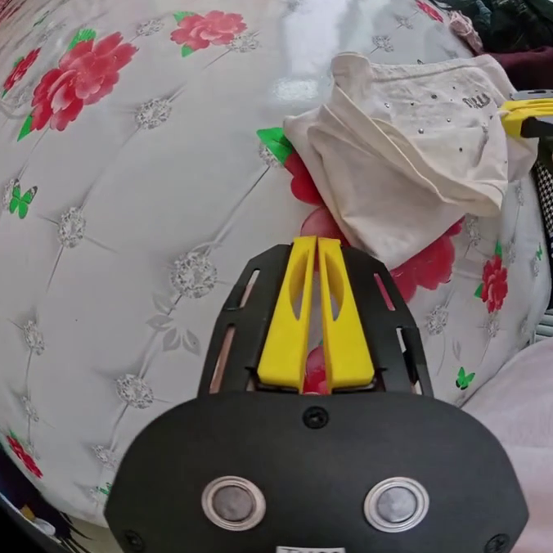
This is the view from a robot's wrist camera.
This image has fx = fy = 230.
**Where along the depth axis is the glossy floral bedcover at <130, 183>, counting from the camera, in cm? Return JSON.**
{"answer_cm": 16.5}

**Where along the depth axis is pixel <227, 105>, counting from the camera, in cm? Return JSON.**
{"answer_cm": 17.1}

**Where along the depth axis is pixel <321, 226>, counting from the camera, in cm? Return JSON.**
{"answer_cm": 18.6}

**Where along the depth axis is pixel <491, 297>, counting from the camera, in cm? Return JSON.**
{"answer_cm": 22.5}

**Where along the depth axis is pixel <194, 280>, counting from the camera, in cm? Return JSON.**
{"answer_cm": 17.7}

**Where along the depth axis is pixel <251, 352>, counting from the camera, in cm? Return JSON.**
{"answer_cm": 7.4}

